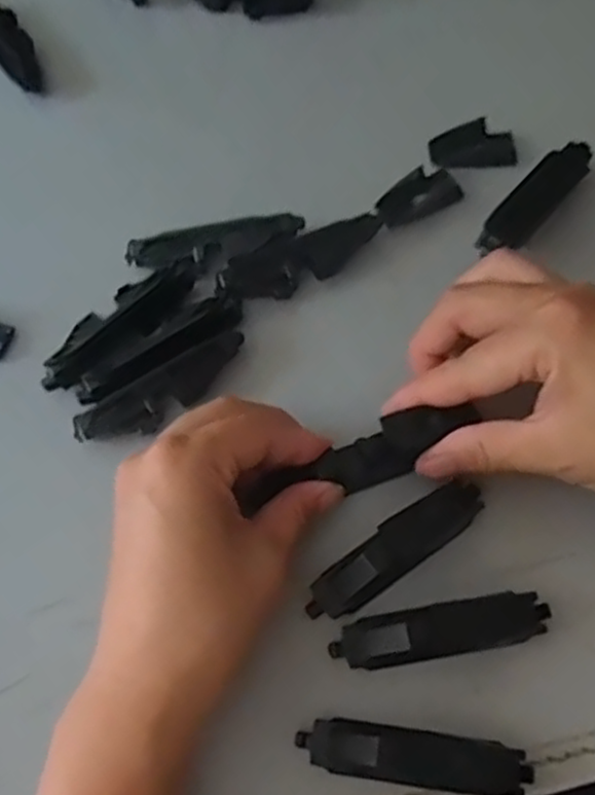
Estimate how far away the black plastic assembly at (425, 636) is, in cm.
29.3
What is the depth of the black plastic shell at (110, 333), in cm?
34.4
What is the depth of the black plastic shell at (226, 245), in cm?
35.4
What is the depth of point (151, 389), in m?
0.328
